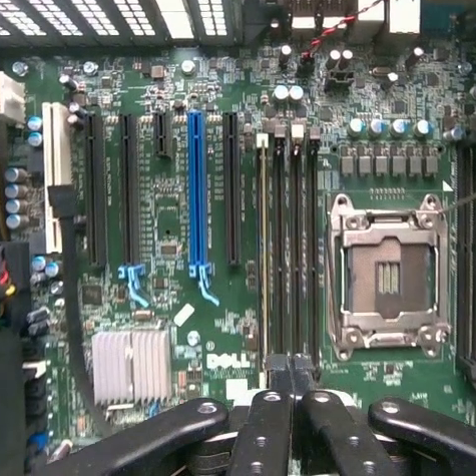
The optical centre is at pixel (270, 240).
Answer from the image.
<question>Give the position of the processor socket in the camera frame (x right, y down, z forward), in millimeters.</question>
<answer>(72, 9, 242)</answer>
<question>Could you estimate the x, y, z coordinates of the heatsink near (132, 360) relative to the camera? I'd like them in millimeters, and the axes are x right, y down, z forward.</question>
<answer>(-82, 72, 235)</answer>
